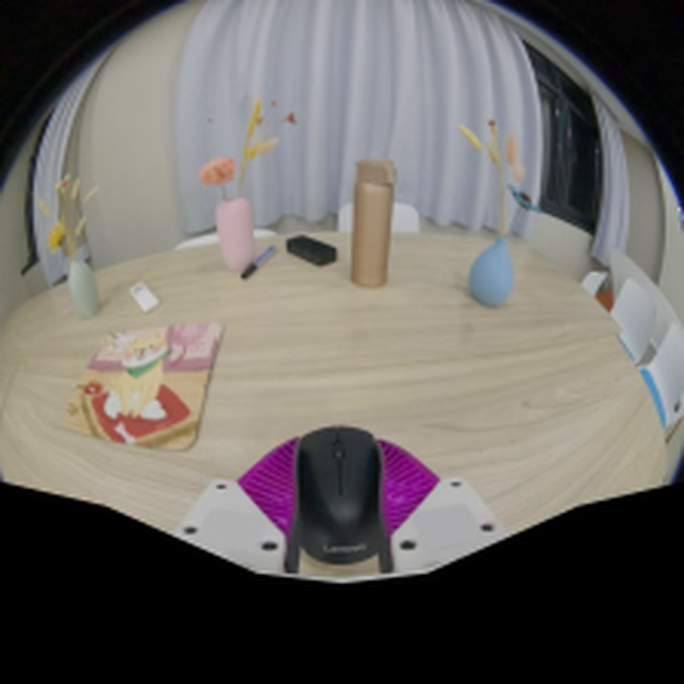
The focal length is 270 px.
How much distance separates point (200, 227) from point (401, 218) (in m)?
0.851

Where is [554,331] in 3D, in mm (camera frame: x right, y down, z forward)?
(407, -19, 392)

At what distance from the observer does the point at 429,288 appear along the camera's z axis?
469mm

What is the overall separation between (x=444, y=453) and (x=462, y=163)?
3.891 ft

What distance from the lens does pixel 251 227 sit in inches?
18.21

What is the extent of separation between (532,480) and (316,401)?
25.3 centimetres

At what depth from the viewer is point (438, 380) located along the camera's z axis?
11.85 inches

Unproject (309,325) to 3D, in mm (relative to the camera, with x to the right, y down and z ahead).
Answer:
(-46, -22, 374)

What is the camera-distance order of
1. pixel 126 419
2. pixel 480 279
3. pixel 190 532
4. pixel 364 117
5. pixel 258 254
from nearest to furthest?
1. pixel 190 532
2. pixel 126 419
3. pixel 480 279
4. pixel 258 254
5. pixel 364 117

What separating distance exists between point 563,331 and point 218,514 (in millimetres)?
588

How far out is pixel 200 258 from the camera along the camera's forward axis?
0.568 m

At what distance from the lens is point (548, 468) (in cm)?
19.8

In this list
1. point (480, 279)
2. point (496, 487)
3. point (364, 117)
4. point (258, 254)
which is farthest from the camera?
point (364, 117)

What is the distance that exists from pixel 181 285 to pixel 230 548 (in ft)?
1.743

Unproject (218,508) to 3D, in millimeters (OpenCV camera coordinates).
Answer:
(-46, 62, 76)

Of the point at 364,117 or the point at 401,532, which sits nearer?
the point at 401,532

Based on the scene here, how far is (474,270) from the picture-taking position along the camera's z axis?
41.1cm

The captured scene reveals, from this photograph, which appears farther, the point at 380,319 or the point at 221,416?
the point at 380,319

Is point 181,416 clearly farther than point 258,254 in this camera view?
No

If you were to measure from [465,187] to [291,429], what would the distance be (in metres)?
1.226

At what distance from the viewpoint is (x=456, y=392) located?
0.287 m

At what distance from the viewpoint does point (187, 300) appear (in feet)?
1.372

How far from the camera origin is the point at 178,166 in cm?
71.1
